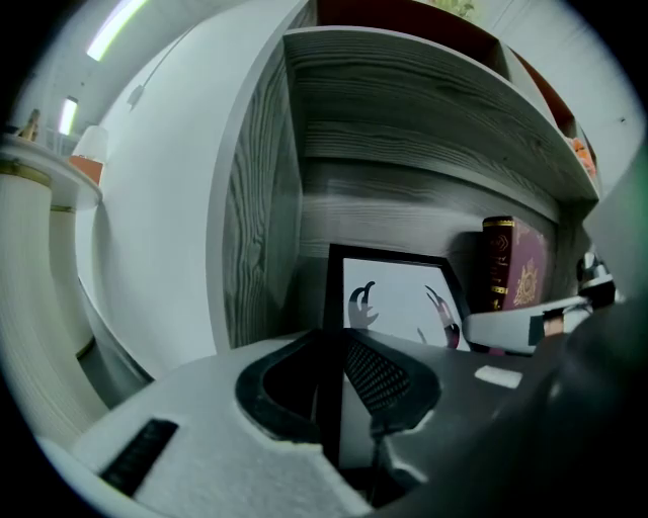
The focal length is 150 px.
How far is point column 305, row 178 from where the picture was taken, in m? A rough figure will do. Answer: ~0.18m
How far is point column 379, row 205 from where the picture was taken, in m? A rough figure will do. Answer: ~0.18m
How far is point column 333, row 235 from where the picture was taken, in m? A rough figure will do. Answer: ~0.19m
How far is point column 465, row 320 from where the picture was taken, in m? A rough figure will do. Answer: ~0.11m
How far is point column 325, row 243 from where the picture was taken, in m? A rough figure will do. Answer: ~0.19m
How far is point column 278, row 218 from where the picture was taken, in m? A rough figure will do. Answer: ~0.12m
